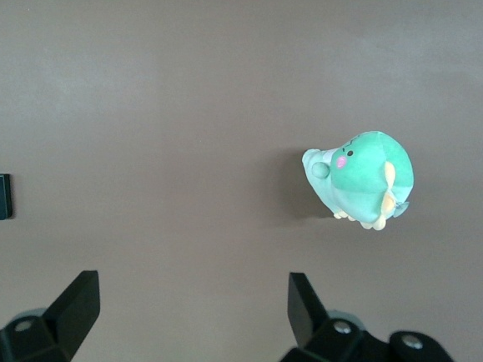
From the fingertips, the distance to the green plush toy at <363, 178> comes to 12.6 inches.
